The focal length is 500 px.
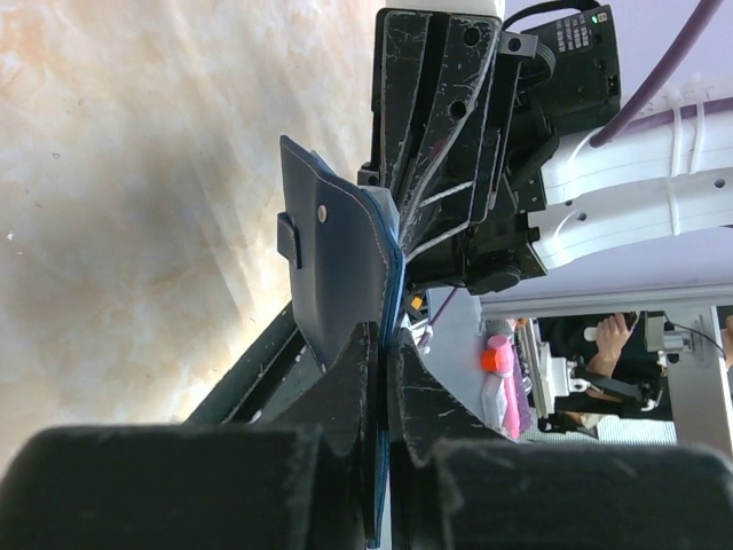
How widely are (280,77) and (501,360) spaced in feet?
2.133

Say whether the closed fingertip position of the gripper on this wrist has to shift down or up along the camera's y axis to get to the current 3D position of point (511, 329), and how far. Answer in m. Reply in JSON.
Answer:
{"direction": "down", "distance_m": 0.081}

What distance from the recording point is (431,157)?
0.221 meters

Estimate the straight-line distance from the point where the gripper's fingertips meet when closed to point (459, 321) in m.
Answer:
0.613

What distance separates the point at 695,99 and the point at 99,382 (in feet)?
1.251

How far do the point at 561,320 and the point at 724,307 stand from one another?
2.112 feet

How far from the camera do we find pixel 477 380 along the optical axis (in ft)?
2.657

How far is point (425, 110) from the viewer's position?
230 millimetres

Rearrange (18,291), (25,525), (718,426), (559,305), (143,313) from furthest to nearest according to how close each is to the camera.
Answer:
(718,426)
(559,305)
(143,313)
(18,291)
(25,525)

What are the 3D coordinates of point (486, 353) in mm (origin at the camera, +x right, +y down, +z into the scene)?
(210, 138, 862)

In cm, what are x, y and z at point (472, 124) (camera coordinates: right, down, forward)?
(5.2, -7.4, 24.1)

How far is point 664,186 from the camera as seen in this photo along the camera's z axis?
0.380 m

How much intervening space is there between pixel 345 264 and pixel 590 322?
1429 mm

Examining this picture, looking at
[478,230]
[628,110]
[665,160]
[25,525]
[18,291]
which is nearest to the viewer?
[25,525]

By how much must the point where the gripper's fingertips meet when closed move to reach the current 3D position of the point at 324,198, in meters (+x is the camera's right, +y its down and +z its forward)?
(-0.020, -0.047, 0.033)

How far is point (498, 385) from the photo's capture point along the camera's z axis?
2.806 ft

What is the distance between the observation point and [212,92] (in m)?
0.290

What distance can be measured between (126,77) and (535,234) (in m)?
0.334

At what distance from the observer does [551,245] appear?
0.431 m

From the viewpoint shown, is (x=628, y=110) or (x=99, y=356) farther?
(x=628, y=110)

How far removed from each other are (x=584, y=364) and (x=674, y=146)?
125.3 centimetres

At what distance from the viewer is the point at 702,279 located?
2.491 ft

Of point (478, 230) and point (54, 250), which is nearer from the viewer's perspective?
point (54, 250)

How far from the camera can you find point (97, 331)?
0.210 m

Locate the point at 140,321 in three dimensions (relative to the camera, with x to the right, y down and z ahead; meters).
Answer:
(-0.104, 0.021, 0.229)

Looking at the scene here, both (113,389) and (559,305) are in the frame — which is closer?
(113,389)

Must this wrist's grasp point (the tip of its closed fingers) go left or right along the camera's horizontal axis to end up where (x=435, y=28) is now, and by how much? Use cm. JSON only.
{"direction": "right", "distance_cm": 2.7}
